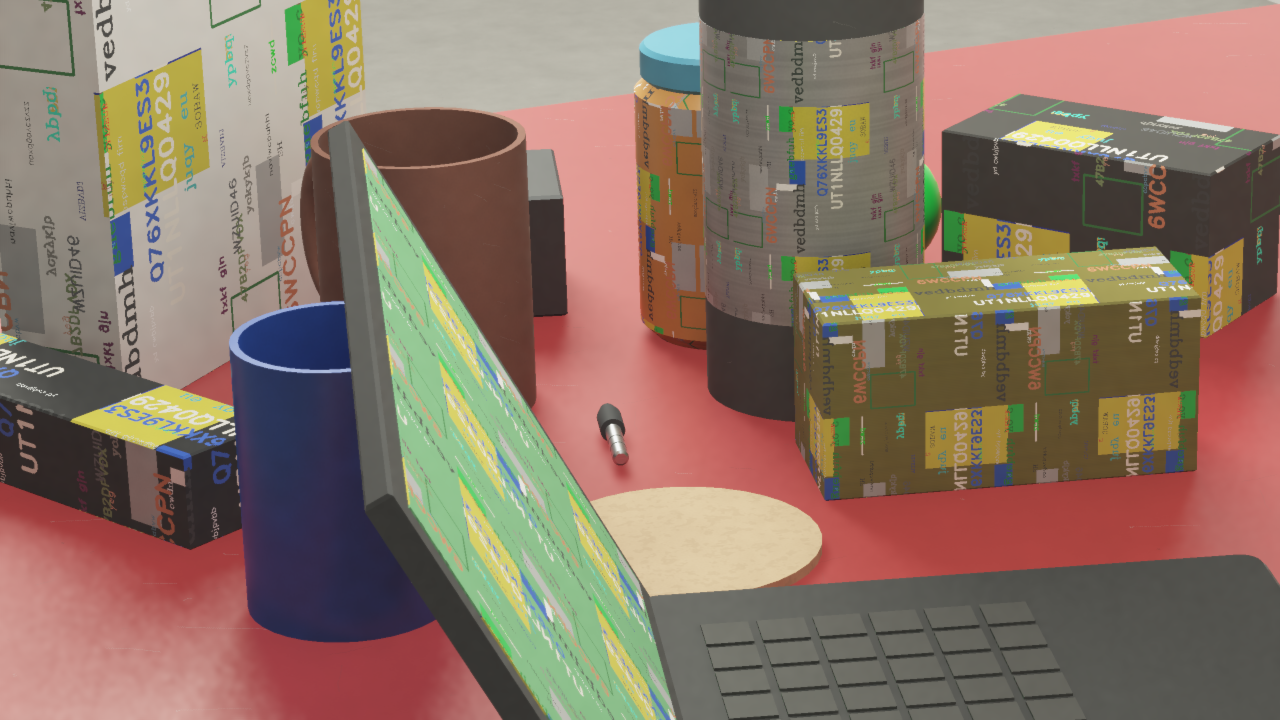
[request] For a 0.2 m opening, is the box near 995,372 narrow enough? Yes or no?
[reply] Yes.
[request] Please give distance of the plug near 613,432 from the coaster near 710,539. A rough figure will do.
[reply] 0.1 m.
